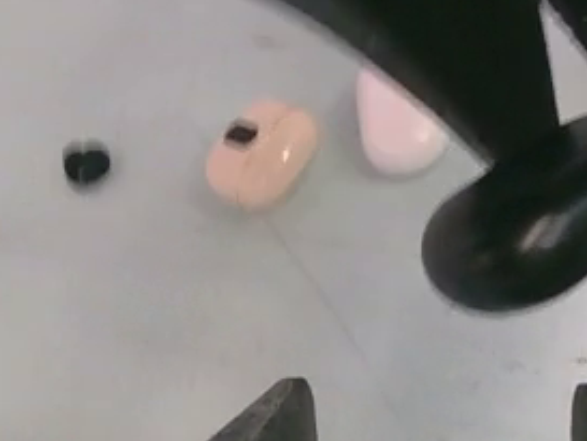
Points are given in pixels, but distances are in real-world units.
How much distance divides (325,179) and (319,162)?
11 mm

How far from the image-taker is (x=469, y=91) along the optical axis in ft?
0.649

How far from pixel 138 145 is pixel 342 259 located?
148mm

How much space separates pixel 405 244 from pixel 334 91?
0.103 metres

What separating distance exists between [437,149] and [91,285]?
179 mm

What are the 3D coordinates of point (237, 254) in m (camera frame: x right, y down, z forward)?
(-0.023, 0.016, 0.434)

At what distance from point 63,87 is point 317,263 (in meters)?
0.217

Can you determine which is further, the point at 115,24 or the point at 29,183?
the point at 115,24

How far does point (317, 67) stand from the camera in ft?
1.570

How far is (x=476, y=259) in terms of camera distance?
18.0cm

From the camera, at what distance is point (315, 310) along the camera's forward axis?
0.399m

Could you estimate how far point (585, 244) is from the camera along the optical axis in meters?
0.176

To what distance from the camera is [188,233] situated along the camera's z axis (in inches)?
17.89

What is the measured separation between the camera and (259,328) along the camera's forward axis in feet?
1.334

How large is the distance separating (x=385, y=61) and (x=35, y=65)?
16.48 inches

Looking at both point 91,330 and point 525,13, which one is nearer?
point 525,13

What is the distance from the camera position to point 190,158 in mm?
481

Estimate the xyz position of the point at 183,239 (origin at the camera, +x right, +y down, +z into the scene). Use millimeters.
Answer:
(-49, 10, 453)

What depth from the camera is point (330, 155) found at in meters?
0.443

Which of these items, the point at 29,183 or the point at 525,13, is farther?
the point at 29,183

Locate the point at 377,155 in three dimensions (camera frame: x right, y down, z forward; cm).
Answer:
(3.9, -2.8, 41.2)

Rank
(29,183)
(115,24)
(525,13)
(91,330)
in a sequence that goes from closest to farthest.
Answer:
(525,13)
(91,330)
(29,183)
(115,24)

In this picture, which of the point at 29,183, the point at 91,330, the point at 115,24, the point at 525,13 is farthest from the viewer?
the point at 115,24
